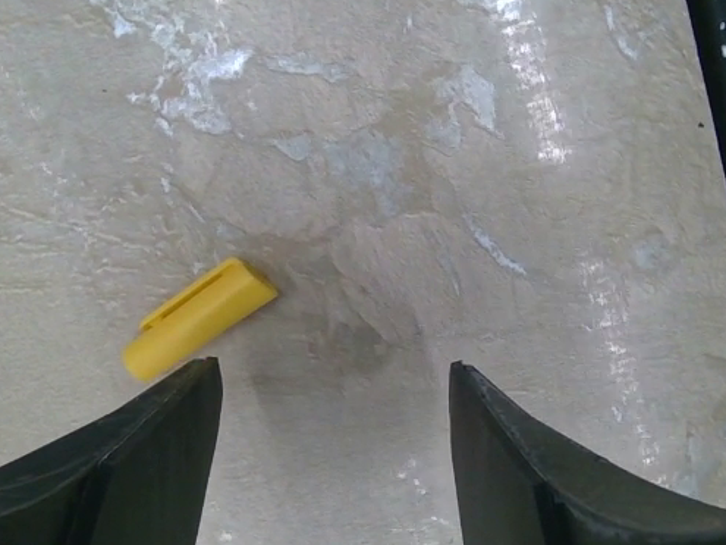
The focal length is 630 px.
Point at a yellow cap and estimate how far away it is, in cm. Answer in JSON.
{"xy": [200, 319], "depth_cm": 15.8}
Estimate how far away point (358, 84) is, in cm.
15.7
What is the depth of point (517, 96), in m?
0.158
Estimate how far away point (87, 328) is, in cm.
16.6
